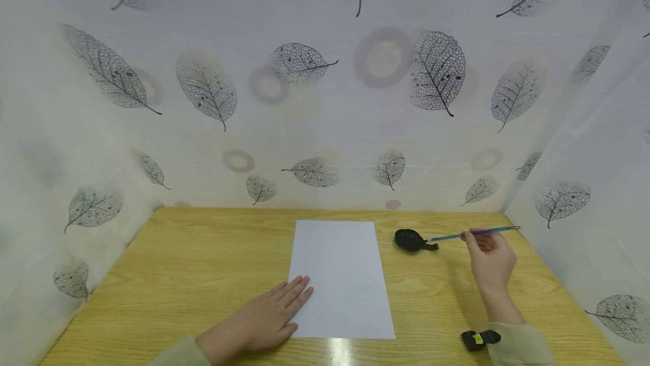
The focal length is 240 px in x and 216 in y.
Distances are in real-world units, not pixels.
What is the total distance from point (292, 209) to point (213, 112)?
32.9 cm

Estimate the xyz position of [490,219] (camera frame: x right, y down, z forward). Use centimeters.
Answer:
(45.9, 11.2, 66.8)

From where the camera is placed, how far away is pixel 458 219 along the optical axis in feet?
2.216

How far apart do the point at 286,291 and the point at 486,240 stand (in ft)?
1.367

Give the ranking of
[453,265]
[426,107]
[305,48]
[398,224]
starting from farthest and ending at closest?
[398,224] > [453,265] > [426,107] > [305,48]

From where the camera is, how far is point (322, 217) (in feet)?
2.199

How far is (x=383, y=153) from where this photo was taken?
1.818 feet

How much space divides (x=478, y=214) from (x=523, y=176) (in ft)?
0.530

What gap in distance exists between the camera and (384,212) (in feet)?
2.232

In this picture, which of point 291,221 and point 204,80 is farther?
point 291,221

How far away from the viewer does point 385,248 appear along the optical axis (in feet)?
1.916

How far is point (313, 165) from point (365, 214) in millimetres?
224

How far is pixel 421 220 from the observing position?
0.669 meters

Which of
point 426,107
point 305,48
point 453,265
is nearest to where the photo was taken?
point 305,48

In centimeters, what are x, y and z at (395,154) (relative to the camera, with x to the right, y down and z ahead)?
(16.1, -7.2, 55.6)

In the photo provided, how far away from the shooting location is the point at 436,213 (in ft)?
2.245

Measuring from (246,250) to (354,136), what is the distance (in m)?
0.387

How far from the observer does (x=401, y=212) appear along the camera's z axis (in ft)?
2.242

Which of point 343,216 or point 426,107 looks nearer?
point 426,107

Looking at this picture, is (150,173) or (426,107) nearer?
(426,107)

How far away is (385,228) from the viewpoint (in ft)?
2.094

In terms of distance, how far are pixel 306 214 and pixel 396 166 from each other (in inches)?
10.98

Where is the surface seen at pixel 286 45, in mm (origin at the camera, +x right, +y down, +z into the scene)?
(-66, -252, 398)
